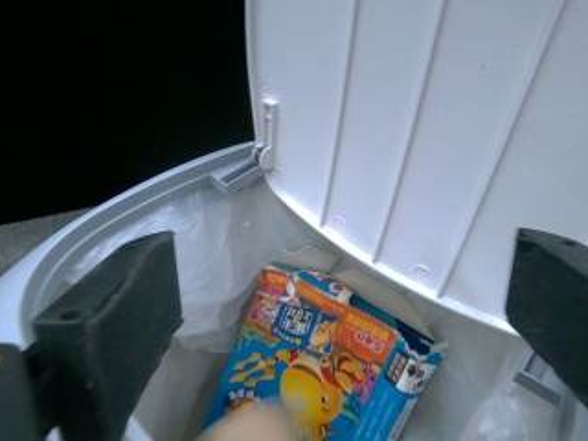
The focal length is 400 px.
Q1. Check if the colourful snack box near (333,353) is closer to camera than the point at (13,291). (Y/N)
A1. N

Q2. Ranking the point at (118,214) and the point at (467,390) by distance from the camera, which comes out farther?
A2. The point at (467,390) is more distant.

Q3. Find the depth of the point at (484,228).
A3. Maybe 0.140 m.

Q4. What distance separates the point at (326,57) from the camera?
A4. The depth is 0.159 m.

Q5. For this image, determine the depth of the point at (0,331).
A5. That's 0.125 m.

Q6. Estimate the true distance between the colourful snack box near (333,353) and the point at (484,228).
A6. Estimated: 0.128 m.

